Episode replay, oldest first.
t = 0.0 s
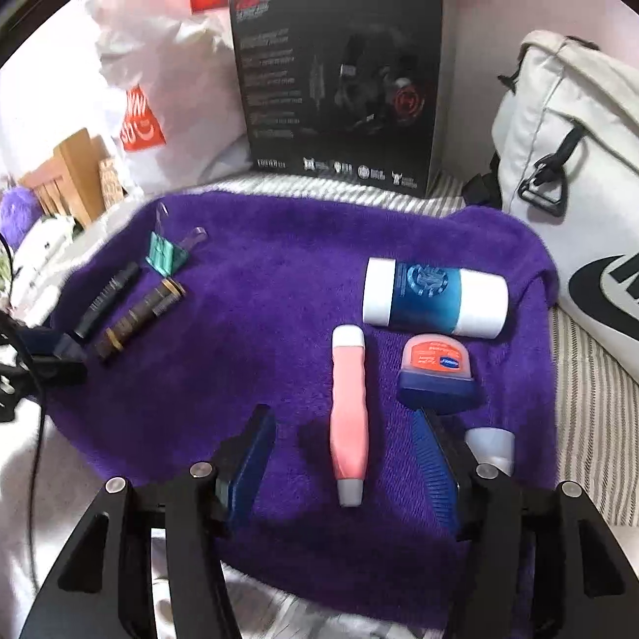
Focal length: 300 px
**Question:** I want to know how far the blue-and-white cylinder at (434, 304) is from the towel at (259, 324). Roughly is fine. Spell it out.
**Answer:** Ten centimetres.

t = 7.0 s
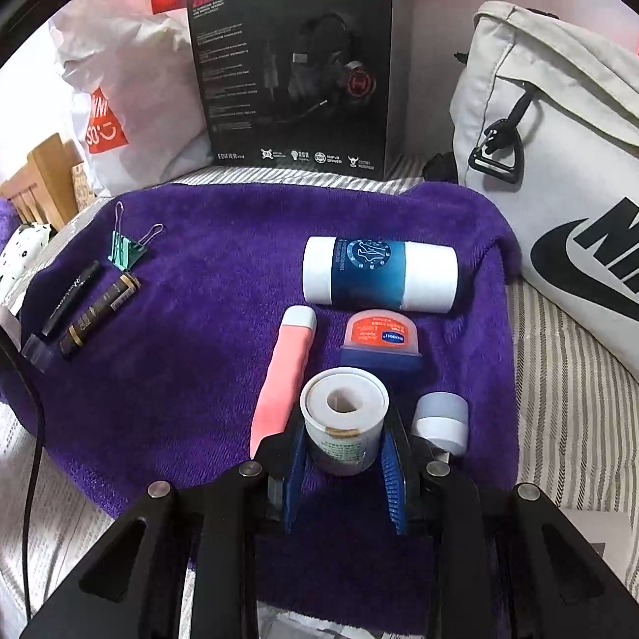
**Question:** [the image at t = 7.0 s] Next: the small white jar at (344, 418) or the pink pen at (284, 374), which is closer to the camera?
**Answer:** The small white jar.

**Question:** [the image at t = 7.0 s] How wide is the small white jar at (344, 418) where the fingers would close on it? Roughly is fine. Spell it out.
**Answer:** Three centimetres.

